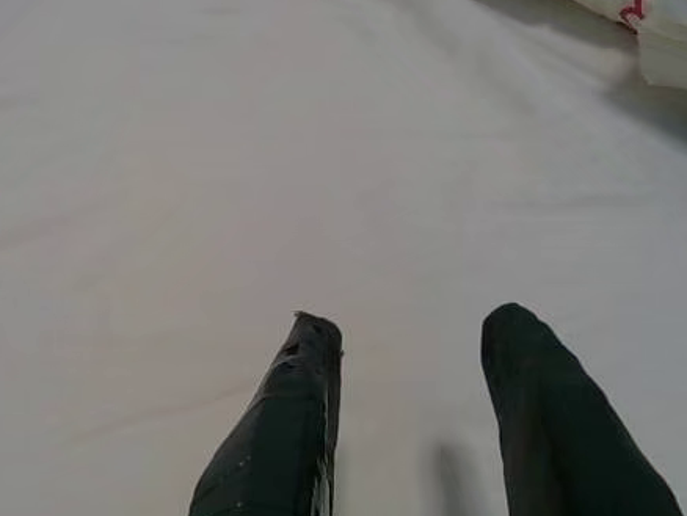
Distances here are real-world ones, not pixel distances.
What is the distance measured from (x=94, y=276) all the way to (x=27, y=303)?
25 mm

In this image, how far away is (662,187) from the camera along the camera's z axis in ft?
0.74

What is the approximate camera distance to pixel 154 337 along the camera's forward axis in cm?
21.2

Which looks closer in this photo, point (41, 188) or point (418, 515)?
point (418, 515)

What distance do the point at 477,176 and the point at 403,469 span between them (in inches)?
4.60

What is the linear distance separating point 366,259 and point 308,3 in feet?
0.57

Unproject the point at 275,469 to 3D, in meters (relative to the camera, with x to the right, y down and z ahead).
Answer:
(-0.007, 0.023, 0.069)

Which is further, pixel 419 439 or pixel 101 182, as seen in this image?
pixel 101 182

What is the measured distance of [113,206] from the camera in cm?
25.5

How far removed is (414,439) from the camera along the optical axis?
17.7 centimetres

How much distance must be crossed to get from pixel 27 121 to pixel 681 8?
27.8 centimetres

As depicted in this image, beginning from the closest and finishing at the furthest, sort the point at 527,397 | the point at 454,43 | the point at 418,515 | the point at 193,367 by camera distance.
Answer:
the point at 527,397 → the point at 418,515 → the point at 193,367 → the point at 454,43

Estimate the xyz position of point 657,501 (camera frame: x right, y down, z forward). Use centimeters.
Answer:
(3.3, 2.5, 6.5)

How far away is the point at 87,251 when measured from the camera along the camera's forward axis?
9.50 inches

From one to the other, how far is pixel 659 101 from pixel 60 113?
262 mm

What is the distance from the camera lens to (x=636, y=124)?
24.7 centimetres

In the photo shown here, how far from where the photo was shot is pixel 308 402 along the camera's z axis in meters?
0.08

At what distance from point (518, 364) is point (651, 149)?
185 millimetres

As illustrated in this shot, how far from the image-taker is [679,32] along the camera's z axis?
0.23m

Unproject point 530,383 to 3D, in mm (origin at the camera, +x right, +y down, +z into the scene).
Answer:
(24, 16, 82)

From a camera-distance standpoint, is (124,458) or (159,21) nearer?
(124,458)

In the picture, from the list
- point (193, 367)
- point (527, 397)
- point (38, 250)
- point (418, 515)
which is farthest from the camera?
point (38, 250)

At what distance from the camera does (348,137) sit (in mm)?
264
